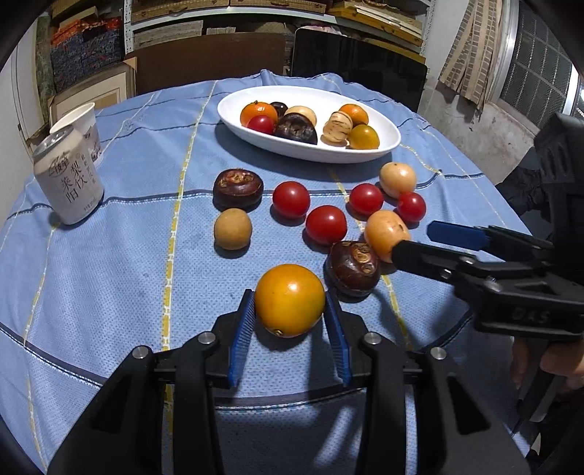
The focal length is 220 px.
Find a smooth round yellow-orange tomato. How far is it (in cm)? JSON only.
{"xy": [288, 297], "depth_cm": 10.4}
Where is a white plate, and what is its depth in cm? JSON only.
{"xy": [323, 103], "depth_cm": 35.3}
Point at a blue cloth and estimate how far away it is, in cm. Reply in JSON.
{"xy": [100, 309], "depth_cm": 11.5}
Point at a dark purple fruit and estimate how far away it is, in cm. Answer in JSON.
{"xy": [295, 127], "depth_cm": 21.0}
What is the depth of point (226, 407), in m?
0.097
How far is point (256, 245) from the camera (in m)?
0.167
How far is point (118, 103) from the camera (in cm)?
38.4
